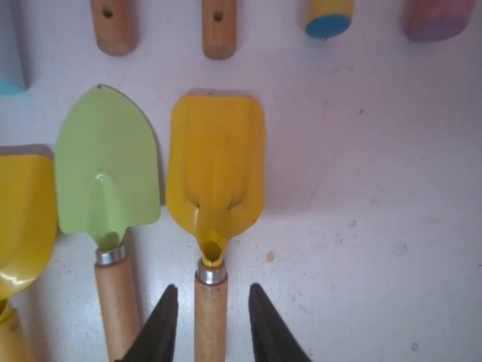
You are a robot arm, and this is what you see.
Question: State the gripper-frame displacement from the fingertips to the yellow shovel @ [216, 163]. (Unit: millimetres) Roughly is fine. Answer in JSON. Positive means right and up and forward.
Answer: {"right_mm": 1, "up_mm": 40, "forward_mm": 55}

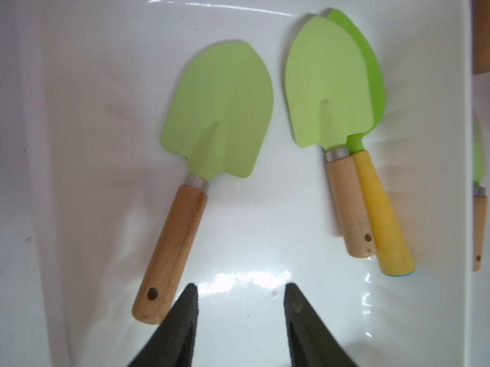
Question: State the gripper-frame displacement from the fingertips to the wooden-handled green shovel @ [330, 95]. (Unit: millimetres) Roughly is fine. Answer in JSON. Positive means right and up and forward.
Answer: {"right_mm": 77, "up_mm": 70, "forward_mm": 126}

